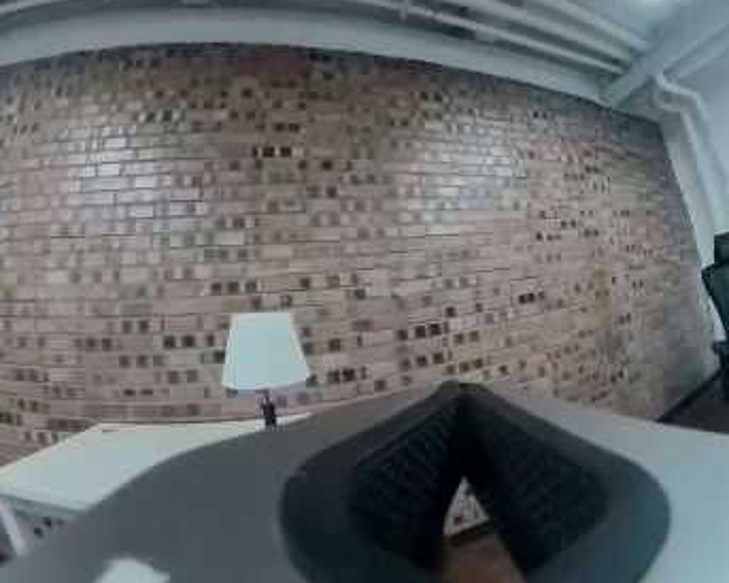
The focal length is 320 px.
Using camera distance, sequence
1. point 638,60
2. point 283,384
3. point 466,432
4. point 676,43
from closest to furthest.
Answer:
point 466,432 < point 283,384 < point 676,43 < point 638,60

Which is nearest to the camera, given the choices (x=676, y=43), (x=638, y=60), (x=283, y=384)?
(x=283, y=384)

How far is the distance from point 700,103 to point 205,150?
320.8cm

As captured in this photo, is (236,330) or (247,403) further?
(247,403)

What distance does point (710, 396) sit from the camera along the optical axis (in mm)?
1478

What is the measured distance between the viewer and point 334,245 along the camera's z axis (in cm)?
129.5

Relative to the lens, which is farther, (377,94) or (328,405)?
(377,94)

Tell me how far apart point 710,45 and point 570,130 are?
1.232m

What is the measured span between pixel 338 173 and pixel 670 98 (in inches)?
101.24

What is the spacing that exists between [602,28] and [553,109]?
2.052ft

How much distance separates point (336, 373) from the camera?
125.4 cm

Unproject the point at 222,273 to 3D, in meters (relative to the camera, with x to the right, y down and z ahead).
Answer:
(-0.535, -0.055, 1.223)

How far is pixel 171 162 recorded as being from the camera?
1.219 m

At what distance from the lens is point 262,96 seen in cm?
129.9

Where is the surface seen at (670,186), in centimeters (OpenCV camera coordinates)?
(247.3, -78.4, 174.3)

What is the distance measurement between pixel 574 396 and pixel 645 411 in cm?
65.6

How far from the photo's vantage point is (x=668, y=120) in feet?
5.790

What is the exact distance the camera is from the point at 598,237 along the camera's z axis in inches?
60.15

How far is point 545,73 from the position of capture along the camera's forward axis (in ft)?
5.242

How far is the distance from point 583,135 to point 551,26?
0.759 metres

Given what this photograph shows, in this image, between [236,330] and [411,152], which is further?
[411,152]

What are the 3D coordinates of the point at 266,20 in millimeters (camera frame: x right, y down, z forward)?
(-597, -1336, 1327)

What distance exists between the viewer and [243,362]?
2.523ft
